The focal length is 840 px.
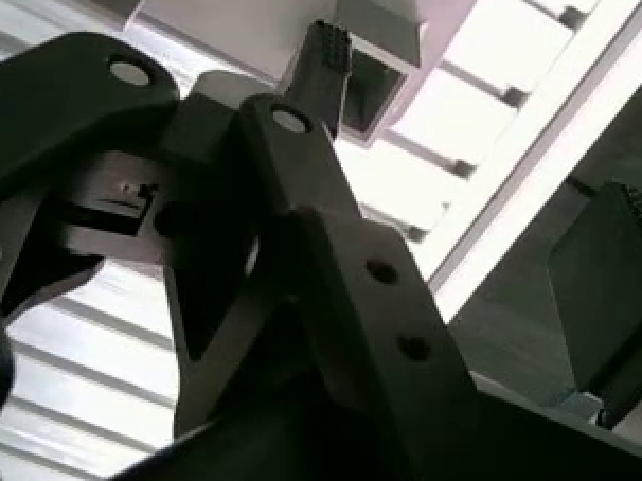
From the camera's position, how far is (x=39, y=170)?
90 millimetres

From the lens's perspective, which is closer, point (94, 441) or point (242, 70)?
point (242, 70)

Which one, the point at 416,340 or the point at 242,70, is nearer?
the point at 416,340

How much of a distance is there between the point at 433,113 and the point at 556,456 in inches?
10.68

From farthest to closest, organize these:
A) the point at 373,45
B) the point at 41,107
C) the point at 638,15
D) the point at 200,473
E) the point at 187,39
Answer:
the point at 187,39
the point at 638,15
the point at 373,45
the point at 41,107
the point at 200,473

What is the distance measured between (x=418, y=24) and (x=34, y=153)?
244 mm

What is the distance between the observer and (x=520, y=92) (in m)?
0.339

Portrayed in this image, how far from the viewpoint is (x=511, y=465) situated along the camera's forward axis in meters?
0.073

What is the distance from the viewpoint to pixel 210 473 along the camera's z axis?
0.070 meters

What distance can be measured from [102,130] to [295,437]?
1.72 inches

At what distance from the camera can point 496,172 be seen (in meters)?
0.359

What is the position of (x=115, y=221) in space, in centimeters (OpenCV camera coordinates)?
(-2.5, -0.3, 10.7)

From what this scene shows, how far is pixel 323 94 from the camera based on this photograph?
132 millimetres

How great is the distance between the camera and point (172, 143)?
107mm

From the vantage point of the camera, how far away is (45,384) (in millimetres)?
456

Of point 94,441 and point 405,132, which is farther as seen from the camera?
point 94,441

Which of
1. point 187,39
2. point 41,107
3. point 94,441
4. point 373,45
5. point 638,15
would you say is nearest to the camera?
point 41,107

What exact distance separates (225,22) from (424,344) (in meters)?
0.260

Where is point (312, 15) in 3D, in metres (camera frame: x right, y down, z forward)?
(-0.003, -0.085, 0.315)

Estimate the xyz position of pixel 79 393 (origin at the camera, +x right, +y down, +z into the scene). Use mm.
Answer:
(-126, 80, 459)

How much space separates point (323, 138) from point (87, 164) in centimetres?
3.1

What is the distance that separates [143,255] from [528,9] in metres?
0.245

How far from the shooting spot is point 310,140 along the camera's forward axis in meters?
0.111
